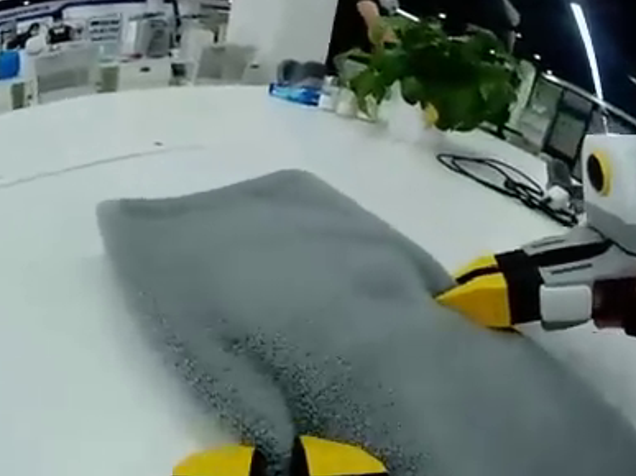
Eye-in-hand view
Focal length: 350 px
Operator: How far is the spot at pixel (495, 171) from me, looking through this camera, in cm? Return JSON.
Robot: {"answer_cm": 68.7}
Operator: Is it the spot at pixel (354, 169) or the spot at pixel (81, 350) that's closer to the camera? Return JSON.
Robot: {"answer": "spot at pixel (81, 350)"}
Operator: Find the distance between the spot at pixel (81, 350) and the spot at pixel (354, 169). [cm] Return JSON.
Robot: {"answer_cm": 37.0}
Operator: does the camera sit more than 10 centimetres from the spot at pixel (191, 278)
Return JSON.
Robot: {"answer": true}
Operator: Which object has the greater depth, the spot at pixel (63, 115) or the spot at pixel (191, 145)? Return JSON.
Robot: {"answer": "spot at pixel (63, 115)"}
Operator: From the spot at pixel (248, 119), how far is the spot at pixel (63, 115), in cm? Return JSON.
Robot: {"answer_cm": 38.2}
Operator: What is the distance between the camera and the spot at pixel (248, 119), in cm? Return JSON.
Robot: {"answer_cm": 58.9}
